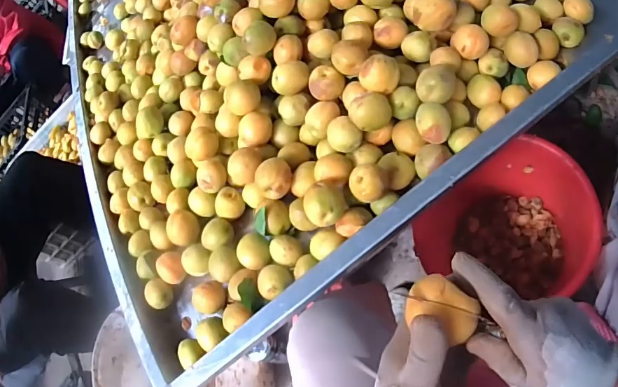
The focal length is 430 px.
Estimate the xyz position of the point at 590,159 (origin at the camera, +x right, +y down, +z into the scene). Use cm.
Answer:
(64.5, -8.9, 84.3)

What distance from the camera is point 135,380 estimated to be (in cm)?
82.1

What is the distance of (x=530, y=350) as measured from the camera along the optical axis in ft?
0.782

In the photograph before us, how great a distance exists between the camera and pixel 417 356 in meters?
0.247

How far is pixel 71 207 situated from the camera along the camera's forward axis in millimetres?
1210

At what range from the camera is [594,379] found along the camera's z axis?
0.227 m

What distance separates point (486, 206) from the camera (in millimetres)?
820

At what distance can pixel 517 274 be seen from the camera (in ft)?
2.354

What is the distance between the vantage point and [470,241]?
2.615ft

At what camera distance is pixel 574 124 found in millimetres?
821
